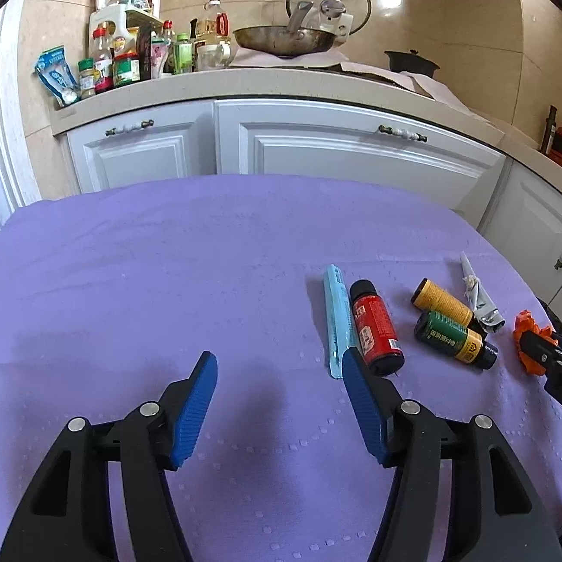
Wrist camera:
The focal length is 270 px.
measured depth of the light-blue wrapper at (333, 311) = 0.172 meters
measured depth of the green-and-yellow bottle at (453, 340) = 0.150 meters
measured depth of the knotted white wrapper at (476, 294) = 0.178 meters
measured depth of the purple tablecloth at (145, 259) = 0.215 meters
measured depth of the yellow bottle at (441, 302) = 0.172 meters
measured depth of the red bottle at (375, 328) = 0.151 meters
